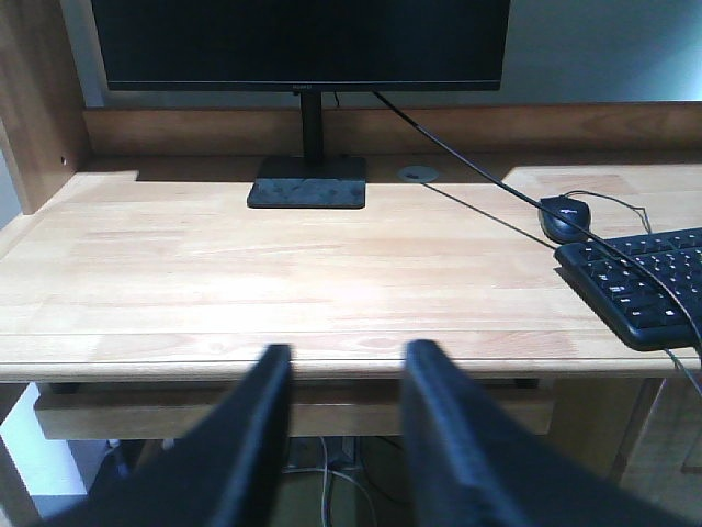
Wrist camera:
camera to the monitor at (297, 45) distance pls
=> It's roughly 73.5 cm from the lens.
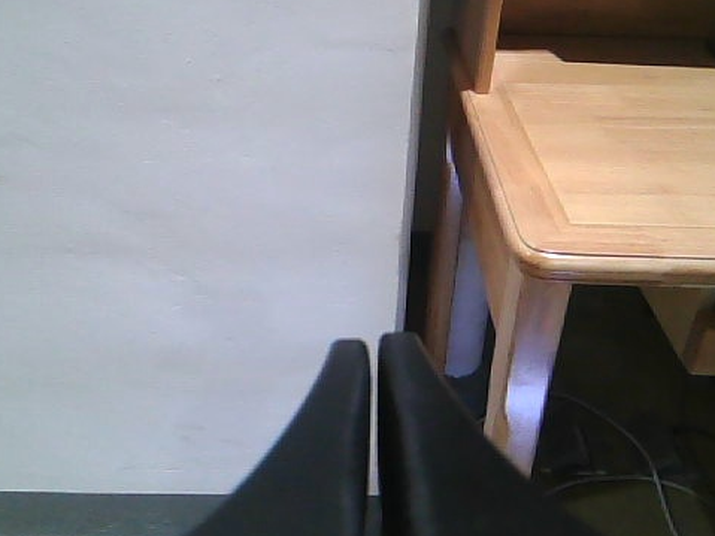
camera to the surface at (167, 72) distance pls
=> It's roughly 73.8 cm from the lens.
